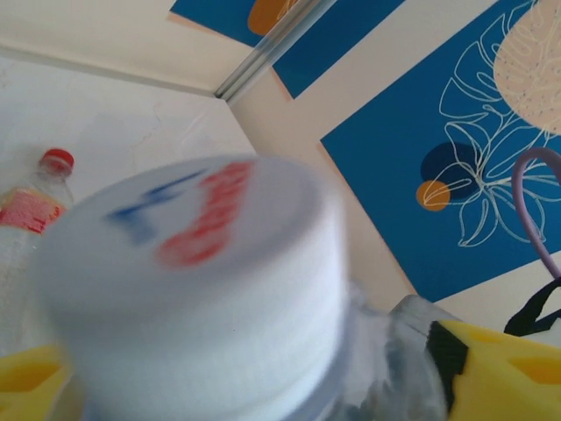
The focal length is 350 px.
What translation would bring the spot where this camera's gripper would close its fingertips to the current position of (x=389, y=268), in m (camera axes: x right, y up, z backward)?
(0.228, -0.089, -0.635)

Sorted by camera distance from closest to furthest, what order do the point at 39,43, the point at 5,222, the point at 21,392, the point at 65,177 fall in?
the point at 21,392
the point at 5,222
the point at 65,177
the point at 39,43

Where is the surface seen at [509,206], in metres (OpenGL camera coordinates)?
(0.406, 0.006, -0.606)

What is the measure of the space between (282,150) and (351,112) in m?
0.18

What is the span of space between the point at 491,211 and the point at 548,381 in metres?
0.65

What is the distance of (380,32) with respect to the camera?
66.8 centimetres

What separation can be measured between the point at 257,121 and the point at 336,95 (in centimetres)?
20.2

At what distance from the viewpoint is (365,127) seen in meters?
0.71

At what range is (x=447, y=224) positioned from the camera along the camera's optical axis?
66.1cm

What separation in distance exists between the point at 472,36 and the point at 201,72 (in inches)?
20.55

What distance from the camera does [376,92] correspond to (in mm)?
689

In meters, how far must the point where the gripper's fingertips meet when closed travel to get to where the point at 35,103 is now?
0.48

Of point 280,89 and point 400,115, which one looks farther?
point 280,89

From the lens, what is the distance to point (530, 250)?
60.0cm

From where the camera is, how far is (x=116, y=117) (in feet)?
1.70

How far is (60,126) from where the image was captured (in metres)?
0.43

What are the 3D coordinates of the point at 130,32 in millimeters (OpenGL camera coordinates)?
(-237, 280, -537)

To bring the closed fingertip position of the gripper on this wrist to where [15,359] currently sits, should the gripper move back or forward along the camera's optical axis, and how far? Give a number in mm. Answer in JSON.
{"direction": "back", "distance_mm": 22}

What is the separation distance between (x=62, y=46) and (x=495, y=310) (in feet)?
2.79

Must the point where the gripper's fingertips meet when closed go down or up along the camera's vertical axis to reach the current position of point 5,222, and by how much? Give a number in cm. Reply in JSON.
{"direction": "up", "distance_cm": 2.5}

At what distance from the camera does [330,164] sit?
755 mm

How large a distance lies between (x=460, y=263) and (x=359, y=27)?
50.6 cm

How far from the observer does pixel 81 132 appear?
17.82 inches

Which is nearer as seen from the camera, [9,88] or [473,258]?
[9,88]

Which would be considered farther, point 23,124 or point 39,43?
point 39,43

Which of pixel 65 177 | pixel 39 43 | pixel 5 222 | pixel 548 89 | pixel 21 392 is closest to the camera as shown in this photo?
pixel 21 392

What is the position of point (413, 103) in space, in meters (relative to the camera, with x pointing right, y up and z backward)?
(0.254, 0.204, -0.659)
